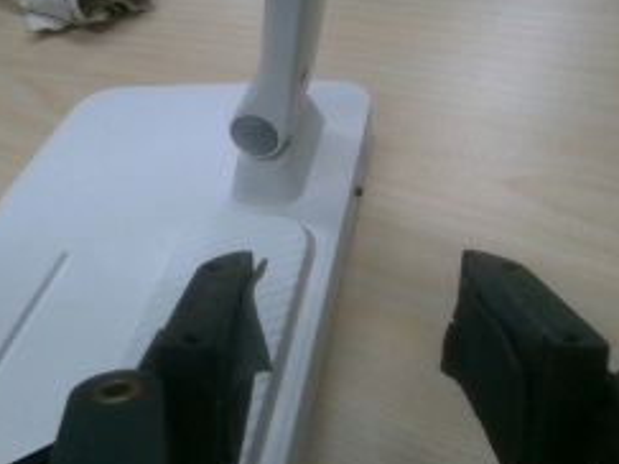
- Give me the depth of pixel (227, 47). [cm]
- 27.7 cm.
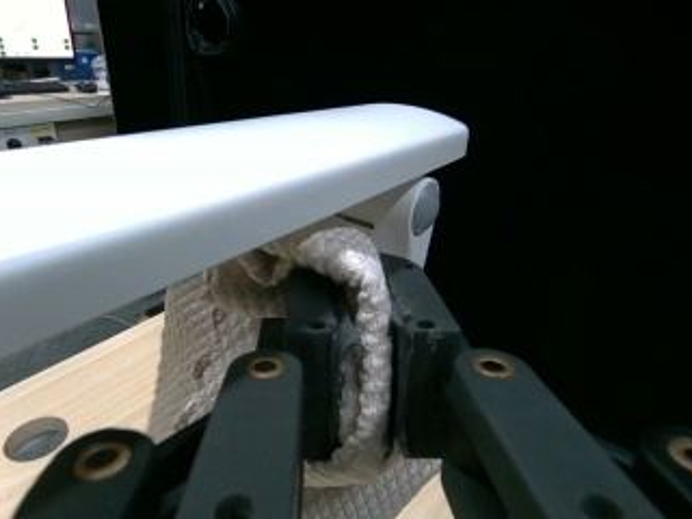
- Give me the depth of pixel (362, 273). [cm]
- 9.1 cm.
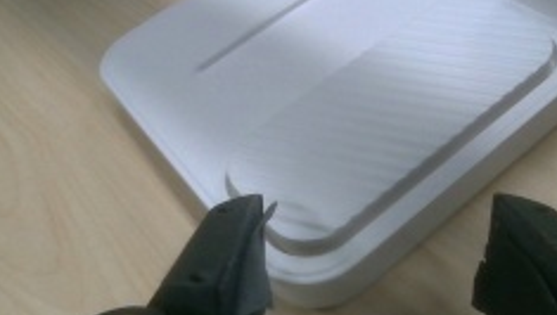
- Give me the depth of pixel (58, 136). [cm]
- 18.2 cm.
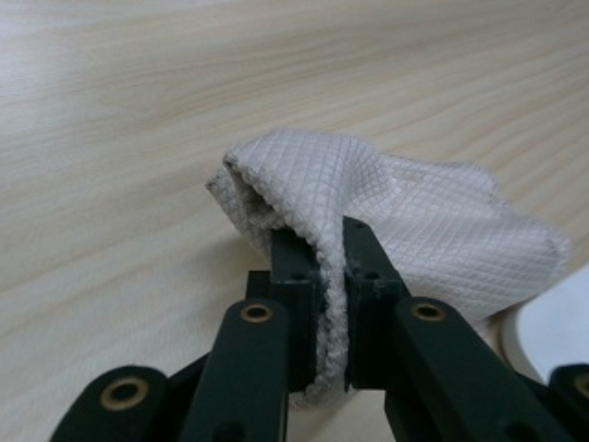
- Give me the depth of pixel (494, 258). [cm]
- 11.7 cm.
